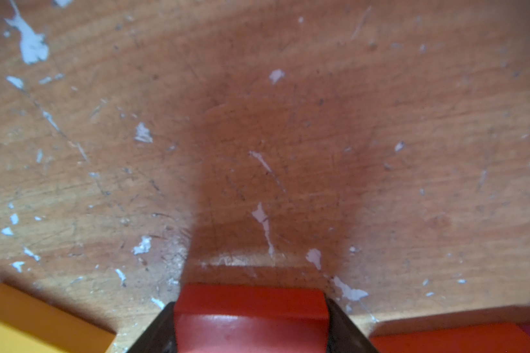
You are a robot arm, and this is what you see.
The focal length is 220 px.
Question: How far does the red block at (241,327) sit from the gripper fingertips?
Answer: 1.3 cm.

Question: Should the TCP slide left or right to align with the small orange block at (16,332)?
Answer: Left.

